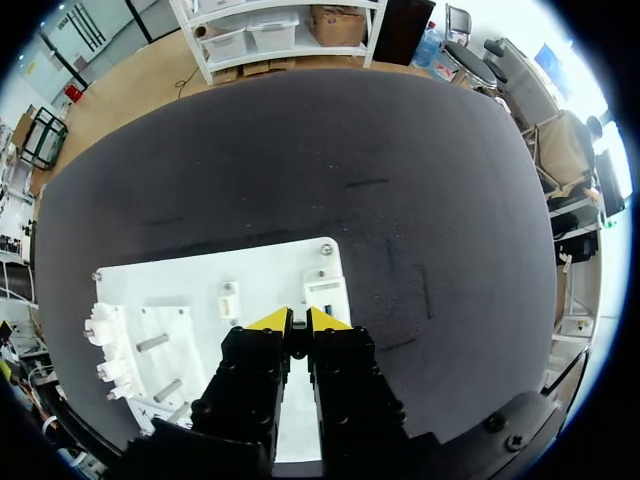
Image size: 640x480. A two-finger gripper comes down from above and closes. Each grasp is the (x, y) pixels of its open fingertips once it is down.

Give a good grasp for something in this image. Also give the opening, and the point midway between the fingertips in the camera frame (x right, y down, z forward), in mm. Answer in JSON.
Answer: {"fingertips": [[212, 306], [251, 302]], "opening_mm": 36, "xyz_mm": [-63, 58, 160]}

